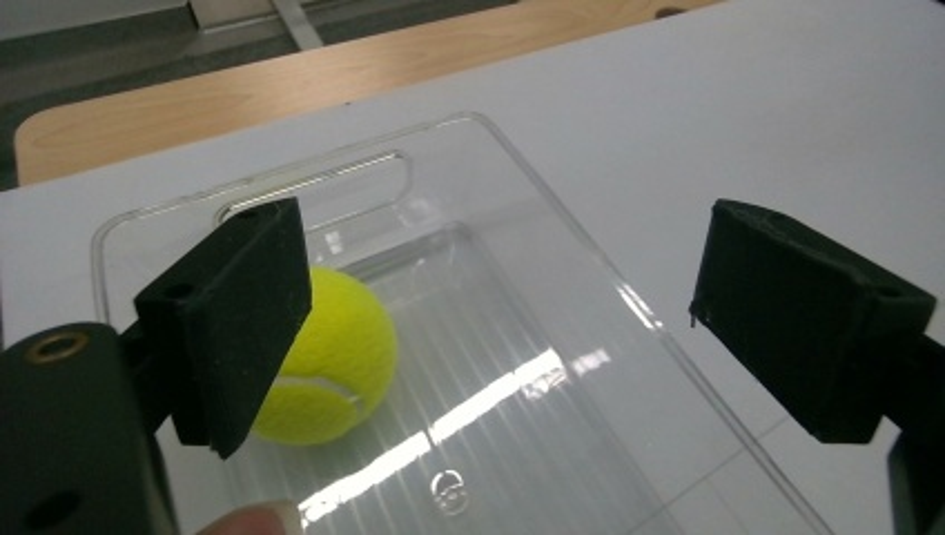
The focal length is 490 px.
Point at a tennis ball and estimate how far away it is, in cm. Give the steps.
Pixel: (324, 357)
Opposite edges: (307, 444), (366, 285)
Apparent size = √((366 − 307)² + (444 − 285)²) = 170 px
True size ≈ 6.0 cm
Distance = focal length × true size ÷ apparent size = 490 × 6.0 ÷ 170 = 17.3 cm
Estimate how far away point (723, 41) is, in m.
0.417
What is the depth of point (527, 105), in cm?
33.8
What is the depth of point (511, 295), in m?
0.249
